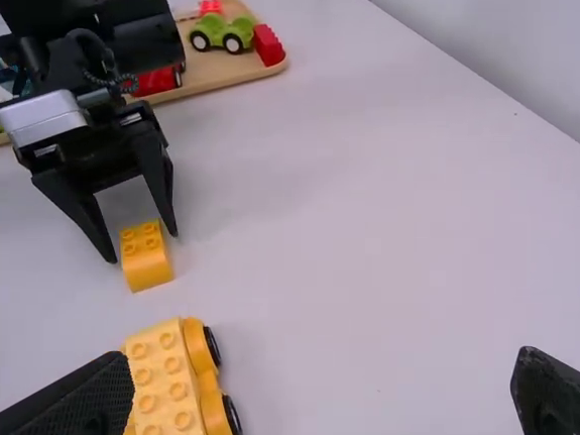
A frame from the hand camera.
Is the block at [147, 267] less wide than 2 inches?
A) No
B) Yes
B
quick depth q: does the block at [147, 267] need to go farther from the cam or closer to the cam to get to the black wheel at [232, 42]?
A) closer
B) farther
B
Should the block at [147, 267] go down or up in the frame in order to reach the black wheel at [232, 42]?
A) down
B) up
B
